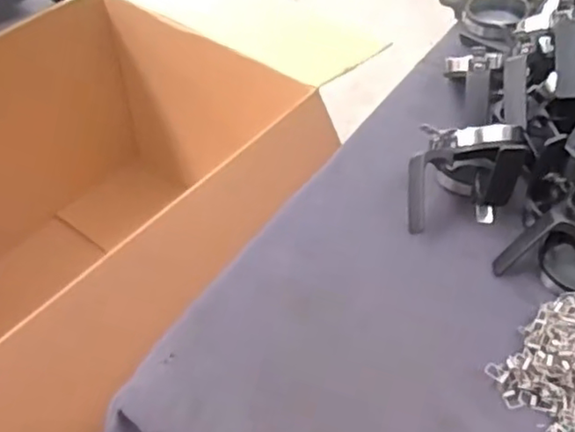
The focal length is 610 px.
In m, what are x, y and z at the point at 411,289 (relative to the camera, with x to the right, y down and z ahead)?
(0.101, 0.062, 0.500)

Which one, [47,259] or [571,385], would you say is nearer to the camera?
[571,385]

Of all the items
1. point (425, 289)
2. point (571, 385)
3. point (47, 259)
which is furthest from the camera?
point (47, 259)

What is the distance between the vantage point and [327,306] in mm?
484

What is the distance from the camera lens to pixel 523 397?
1.431ft

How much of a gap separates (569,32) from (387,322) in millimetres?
302

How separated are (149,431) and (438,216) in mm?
306

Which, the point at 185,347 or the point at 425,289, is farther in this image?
the point at 425,289

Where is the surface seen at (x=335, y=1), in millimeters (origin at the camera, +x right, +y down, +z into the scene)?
(129, -579, 1752)

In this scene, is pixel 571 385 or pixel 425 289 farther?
pixel 425 289

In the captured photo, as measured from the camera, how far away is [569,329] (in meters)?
0.444

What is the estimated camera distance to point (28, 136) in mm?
1145

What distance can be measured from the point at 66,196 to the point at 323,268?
878mm

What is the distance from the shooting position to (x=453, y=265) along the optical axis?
518 millimetres

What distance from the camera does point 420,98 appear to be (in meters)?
0.679

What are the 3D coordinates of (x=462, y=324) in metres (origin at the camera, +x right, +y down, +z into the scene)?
(0.137, 0.086, 0.480)

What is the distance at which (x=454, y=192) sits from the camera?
0.576 m

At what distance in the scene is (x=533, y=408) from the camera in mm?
432

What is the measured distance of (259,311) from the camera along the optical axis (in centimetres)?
47.5

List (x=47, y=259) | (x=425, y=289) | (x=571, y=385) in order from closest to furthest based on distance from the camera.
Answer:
1. (x=571, y=385)
2. (x=425, y=289)
3. (x=47, y=259)

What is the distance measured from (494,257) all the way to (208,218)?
35.4 cm

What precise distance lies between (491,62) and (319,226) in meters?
0.247

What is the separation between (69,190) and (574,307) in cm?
102.8
